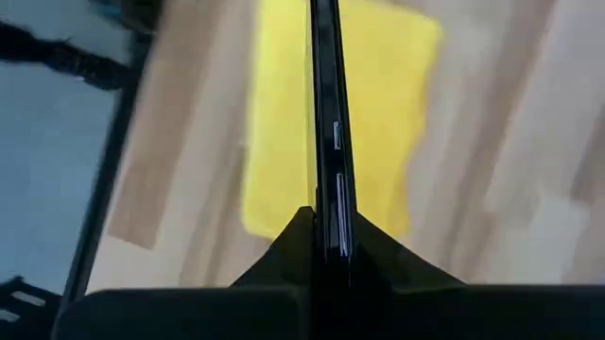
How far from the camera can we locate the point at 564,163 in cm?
26.6

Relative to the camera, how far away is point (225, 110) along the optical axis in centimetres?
28.2

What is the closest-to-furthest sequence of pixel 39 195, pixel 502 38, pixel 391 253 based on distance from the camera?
pixel 391 253
pixel 502 38
pixel 39 195

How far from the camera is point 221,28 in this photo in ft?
0.91

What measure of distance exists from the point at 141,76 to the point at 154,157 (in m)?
0.08

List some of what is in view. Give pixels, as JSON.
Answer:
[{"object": "edge-on smartphone", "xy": [328, 124]}]

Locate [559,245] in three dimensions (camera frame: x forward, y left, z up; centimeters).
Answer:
(27.0, -23.0, -6.6)

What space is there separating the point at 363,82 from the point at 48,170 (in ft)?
4.16

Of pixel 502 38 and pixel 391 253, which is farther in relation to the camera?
pixel 502 38

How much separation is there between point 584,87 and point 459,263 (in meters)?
0.18

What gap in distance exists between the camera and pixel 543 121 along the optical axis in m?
0.27

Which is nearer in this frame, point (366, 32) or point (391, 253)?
point (391, 253)

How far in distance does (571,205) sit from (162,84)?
0.38 metres

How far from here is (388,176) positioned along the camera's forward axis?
0.27 meters

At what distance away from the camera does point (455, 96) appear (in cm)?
26.8

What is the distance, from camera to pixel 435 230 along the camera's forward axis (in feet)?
0.91

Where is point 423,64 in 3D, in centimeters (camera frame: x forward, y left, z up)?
(26.4, -10.7, 9.2)

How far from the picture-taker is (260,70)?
0.906 ft
